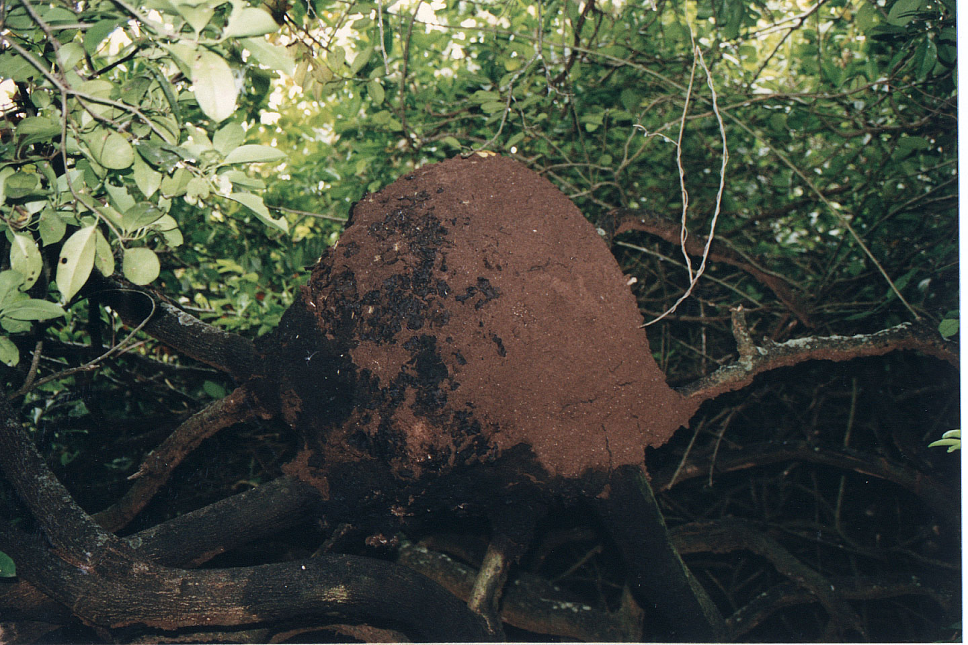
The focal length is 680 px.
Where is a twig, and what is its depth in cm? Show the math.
Location: (86, 365)
Opposite edges: (9, 398), (154, 310)
Size in pixels = √((154 - 9)² + (398 - 310)²) = 170 px
True size ≈ 20.7 cm
Depth = focal length × true size / size in pixels = 680 × 20.7 / 170 = 82.8 cm
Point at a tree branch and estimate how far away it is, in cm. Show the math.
Location: (814, 352)
Opposite edges: (677, 389), (956, 345)
Size in pixels = √((956 - 677)² + (389 - 345)²) = 282 px
True size ≈ 35.5 cm
Depth = focal length × true size / size in pixels = 680 × 35.5 / 282 = 85.6 cm
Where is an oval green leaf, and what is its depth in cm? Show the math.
Location: (76, 261)
Opposite edges: (64, 301), (87, 226)
Size in pixels = √((87 - 64)² + (301 - 226)²) = 78 px
True size ≈ 6.3 cm
Depth = focal length × true size / size in pixels = 680 × 6.3 / 78 = 54.9 cm
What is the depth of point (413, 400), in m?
0.69
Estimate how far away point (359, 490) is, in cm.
73.0
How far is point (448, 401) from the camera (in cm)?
68.9
